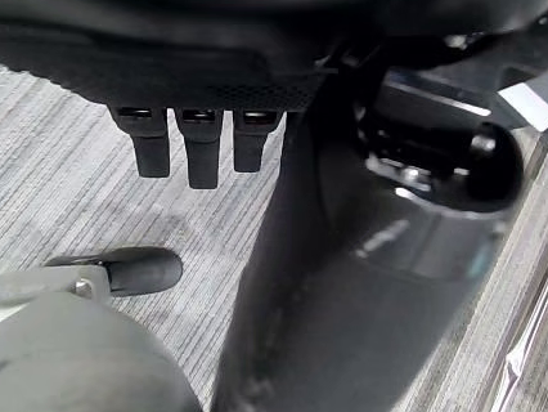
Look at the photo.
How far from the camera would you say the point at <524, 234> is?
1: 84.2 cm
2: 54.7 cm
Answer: 1
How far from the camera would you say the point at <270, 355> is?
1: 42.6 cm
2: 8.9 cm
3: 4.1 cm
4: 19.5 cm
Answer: 2
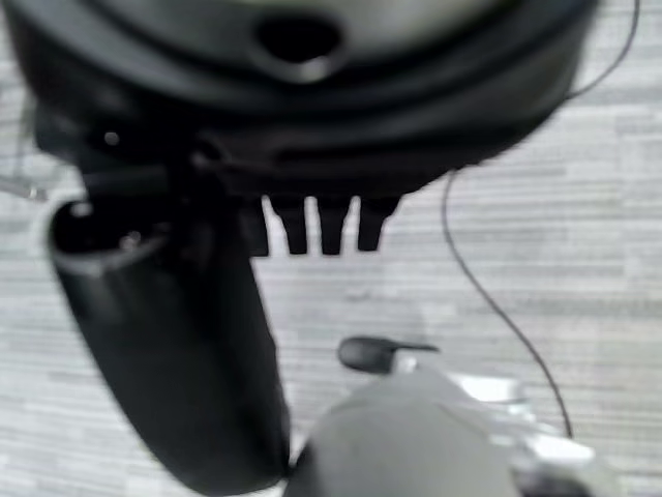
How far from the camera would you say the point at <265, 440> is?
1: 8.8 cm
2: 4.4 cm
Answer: 1
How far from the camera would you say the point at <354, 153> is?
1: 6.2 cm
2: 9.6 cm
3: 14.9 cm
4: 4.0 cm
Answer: 1
